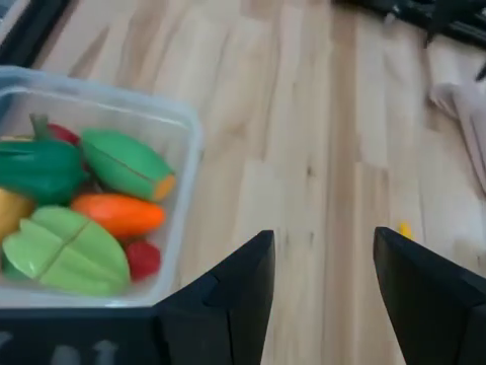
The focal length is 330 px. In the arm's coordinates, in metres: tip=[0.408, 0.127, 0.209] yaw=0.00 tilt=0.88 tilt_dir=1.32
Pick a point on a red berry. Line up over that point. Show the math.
Red berry: at (142, 252)
Going straight down, the gripper lands at: (235, 318)
Error right in the picture ≈ -0.081 m
Error up in the picture ≈ 0.041 m
Picture right, in the arm's axes = (cos(yaw), sin(yaw)) = (cos(0.00), sin(0.00)) = (1.000, 0.000)
Picture up, in the arm's axes = (-sin(yaw), cos(yaw)) = (0.000, 1.000)
Move = error right × picture right + error up × picture up = -0.081 × (1.000, 0.000) + 0.041 × (0.000, 1.000) = (-0.081, 0.041) m
Target = tip + move = (0.408, 0.127) + (-0.081, 0.041) = (0.327, 0.168) m
Distance to move = √((-0.081)² + 0.041²) = 0.091 m
Lined up to begin with (within 0.02 m)? 0.091 ≥ 0.02, so no
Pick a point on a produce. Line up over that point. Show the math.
Produce: at (131, 168)
Going straight down, the gripper lands at: (235, 318)
Error right in the picture ≈ -0.101 m
Error up in the picture ≈ 0.105 m
Picture right, in the arm's axes = (cos(yaw), sin(yaw)) = (cos(0.00), sin(0.00)) = (1.000, 0.000)
Picture up, in the arm's axes = (-sin(yaw), cos(yaw)) = (0.000, 1.000)
Move = error right × picture right + error up × picture up = -0.101 × (1.000, 0.000) + 0.105 × (0.000, 1.000) = (-0.101, 0.105) m
Target = tip + move = (0.408, 0.127) + (-0.101, 0.105) = (0.307, 0.232) m
Distance to move = √((-0.101)² + 0.105²) = 0.146 m
Lined up to begin with (within 0.02 m)? 0.146 ≥ 0.02, so no
